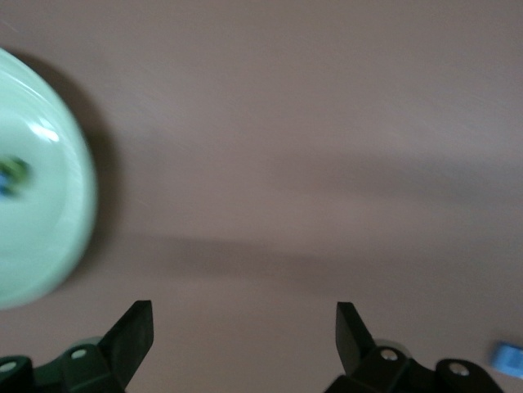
Input: What advance is still needed to bring the fingertips level with the green plate at (47, 184)? No need to be exact. Don't use digits.
Output: nine centimetres
Input: how much do we shift the wrist sideways to center the fingers on the green plate at (47, 184)
No need to be exact. Don't use digits.
Output: left sixteen centimetres
